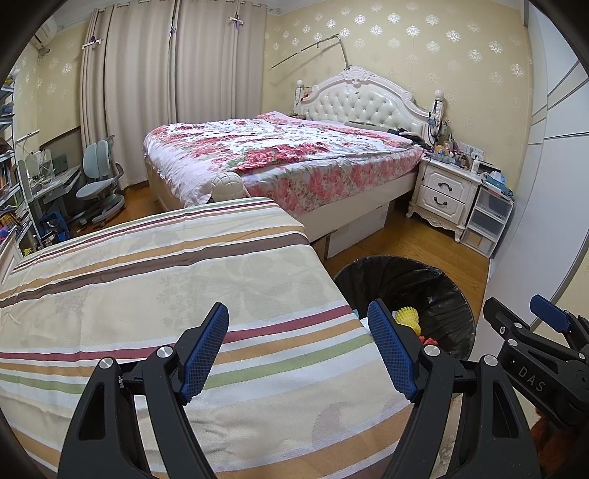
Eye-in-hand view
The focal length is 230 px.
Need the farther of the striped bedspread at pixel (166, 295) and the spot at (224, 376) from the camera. The striped bedspread at pixel (166, 295).
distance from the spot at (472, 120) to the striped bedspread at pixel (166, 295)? 2.37m.
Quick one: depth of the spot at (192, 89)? 2.06m.
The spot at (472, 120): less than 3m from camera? Yes.
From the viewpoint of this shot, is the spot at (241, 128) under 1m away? No.
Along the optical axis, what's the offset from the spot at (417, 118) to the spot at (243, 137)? -0.52m.
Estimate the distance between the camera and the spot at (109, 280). 0.24m.
